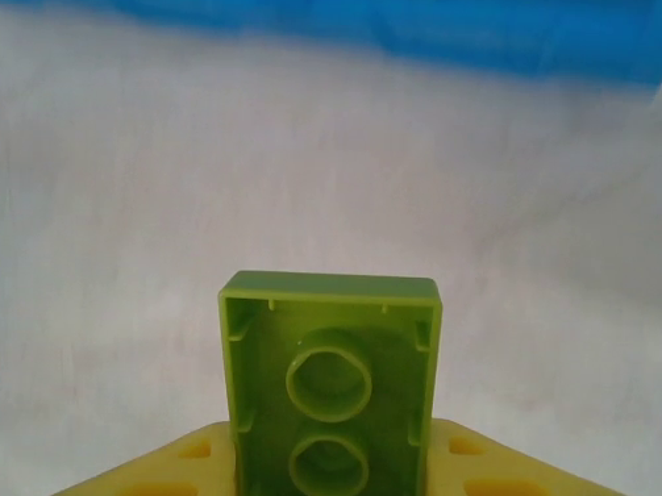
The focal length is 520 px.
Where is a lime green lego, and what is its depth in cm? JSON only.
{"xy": [332, 354], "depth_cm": 7.8}
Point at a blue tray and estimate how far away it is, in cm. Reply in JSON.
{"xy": [604, 9], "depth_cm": 17.7}
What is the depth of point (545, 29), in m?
0.185
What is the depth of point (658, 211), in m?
0.210
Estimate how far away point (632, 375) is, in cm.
20.5
